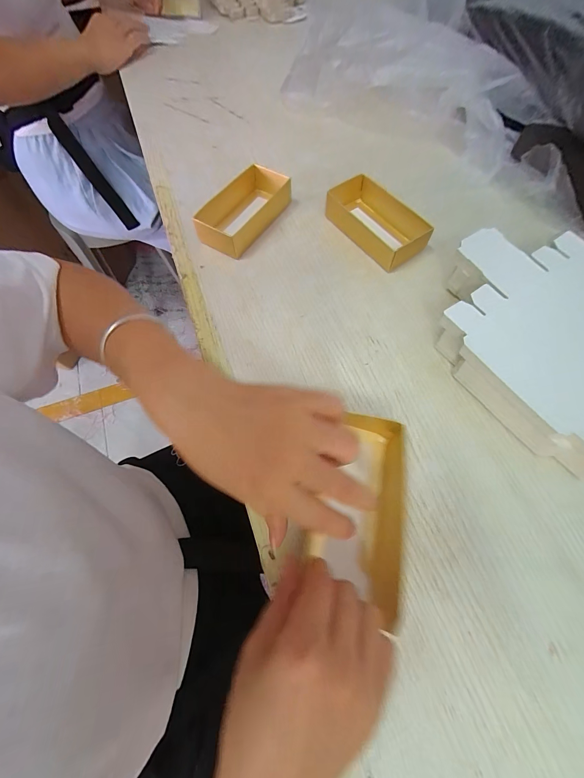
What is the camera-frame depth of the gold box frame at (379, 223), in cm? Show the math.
Edge pixels: (337, 185), (416, 255)
Actual size parallel to the image plane ≈ 12.0 cm
Apparent size = √((416 - 337)² + (255 - 185)²) = 106 px
Focal length ≈ 300 px
Depth = focal length × actual size / apparent size = 300 × 12.0 / 106 = 34.0 cm
